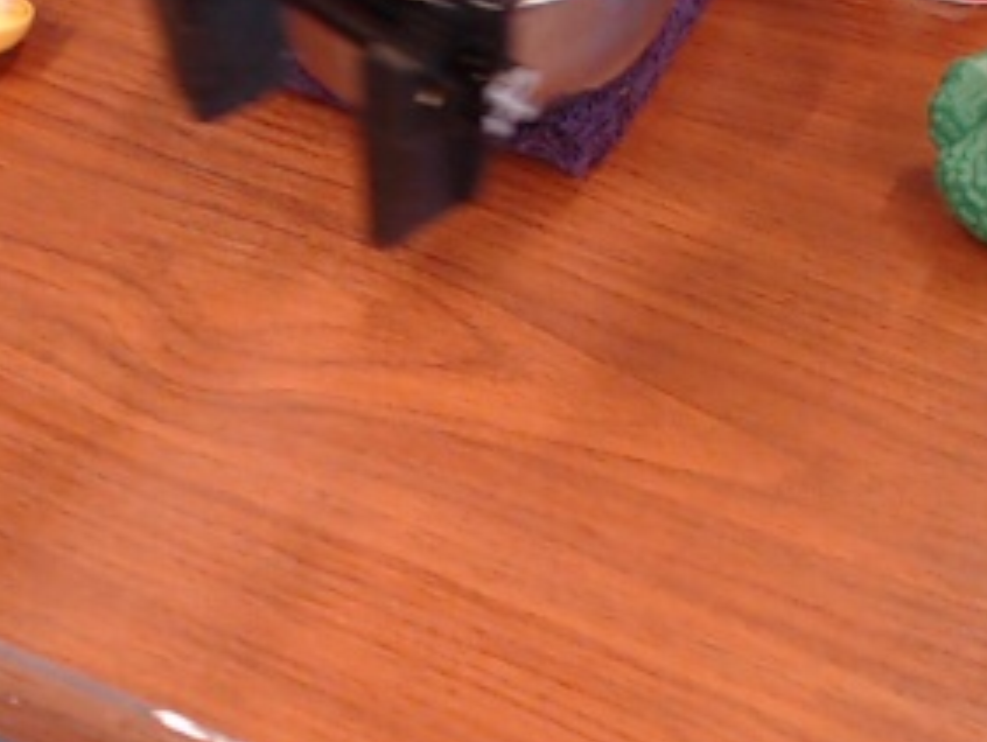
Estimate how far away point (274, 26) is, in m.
0.44
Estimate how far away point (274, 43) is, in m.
0.44
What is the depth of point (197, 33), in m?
0.43
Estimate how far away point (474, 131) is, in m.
0.41
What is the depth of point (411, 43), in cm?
37.4
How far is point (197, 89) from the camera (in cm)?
43.4
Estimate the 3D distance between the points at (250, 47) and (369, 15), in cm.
5.8
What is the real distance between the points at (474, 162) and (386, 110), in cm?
3.5
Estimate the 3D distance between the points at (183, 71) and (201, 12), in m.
0.01
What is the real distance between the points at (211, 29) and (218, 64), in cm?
0.9
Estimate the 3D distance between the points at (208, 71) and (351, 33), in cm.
5.0
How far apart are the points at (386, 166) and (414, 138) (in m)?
0.01
